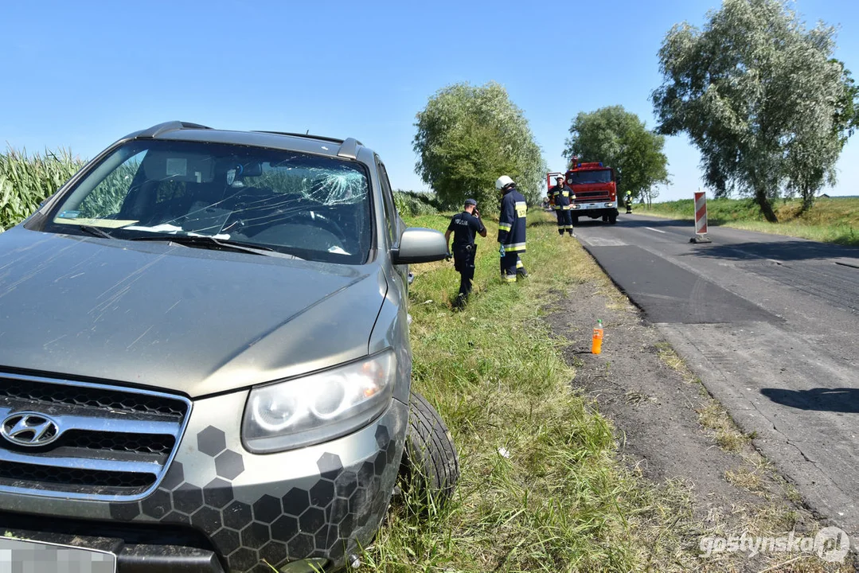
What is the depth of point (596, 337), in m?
5.922
